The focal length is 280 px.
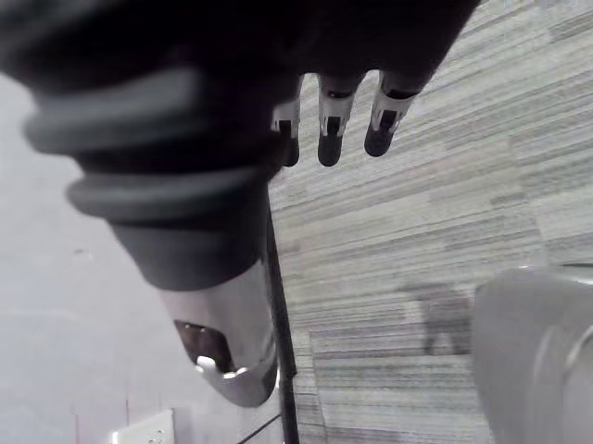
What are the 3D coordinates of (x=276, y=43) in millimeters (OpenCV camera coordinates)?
(-2, -28, 41)

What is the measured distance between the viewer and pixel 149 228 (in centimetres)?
5.3

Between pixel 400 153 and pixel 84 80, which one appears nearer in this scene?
pixel 84 80

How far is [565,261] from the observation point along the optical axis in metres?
0.456

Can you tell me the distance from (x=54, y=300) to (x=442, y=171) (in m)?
0.682

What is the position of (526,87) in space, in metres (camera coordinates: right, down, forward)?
(0.458, -0.278, 0.531)

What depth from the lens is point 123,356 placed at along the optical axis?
1.256 ft

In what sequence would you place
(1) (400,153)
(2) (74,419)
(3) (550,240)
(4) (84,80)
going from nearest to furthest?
(4) (84,80), (2) (74,419), (3) (550,240), (1) (400,153)

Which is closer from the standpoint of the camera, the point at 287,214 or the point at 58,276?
the point at 58,276

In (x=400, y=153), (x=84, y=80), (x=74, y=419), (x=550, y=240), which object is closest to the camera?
(x=84, y=80)

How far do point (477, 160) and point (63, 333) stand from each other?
0.727 meters

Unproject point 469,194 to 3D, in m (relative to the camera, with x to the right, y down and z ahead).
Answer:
(0.354, -0.073, 0.548)

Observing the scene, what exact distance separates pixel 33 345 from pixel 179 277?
14.79 inches

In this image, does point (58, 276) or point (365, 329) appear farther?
point (365, 329)

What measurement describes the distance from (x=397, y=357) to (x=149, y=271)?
605 mm

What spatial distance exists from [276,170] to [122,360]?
426 millimetres

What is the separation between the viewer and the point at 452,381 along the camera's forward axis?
505 millimetres

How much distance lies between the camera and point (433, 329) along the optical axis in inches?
21.11

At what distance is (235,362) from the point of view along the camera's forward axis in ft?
0.252

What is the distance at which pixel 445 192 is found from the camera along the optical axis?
0.572m

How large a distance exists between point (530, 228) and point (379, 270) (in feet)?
0.895

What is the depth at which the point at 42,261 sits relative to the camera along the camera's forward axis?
33.8 centimetres

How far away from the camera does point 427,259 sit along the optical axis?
56.6 cm
